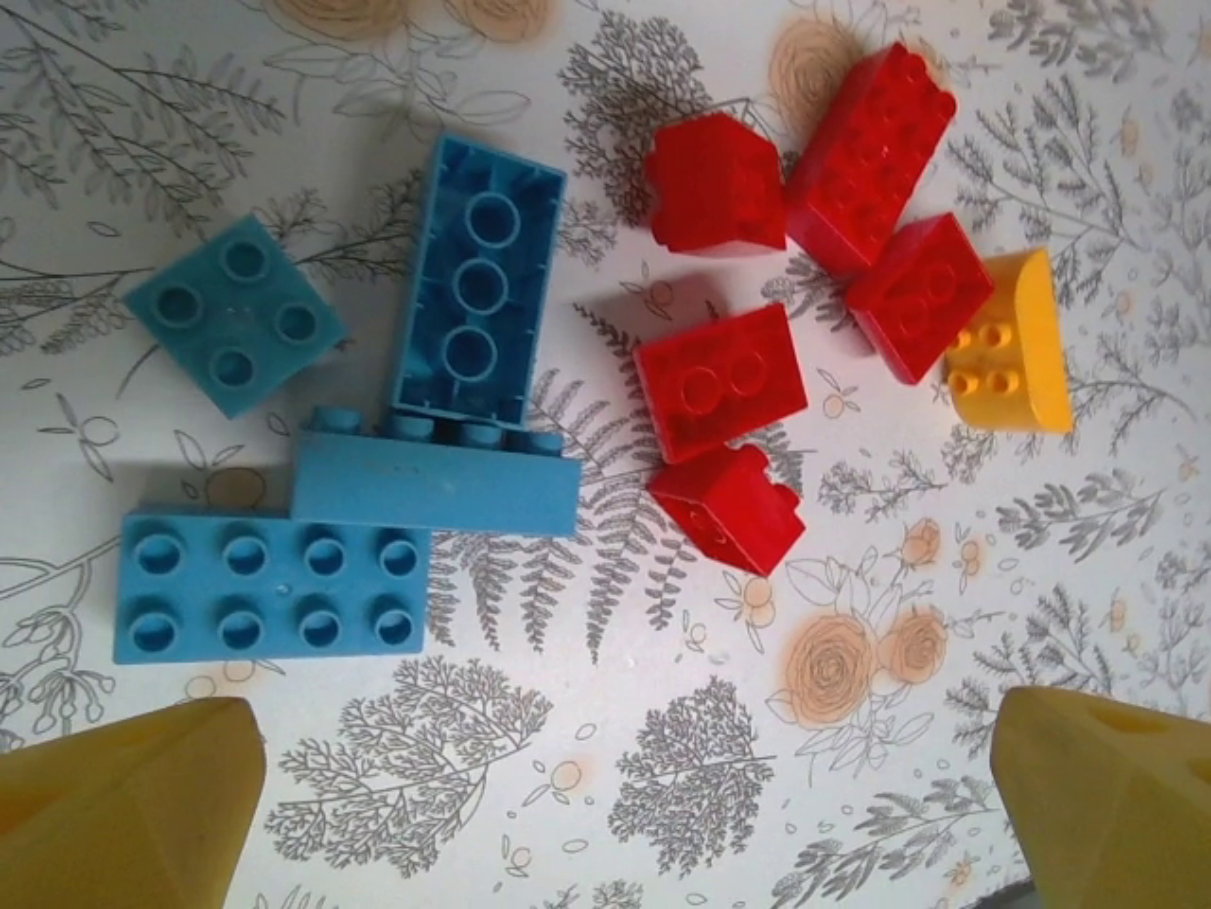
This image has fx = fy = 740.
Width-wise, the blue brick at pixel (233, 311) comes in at 1.2 in.
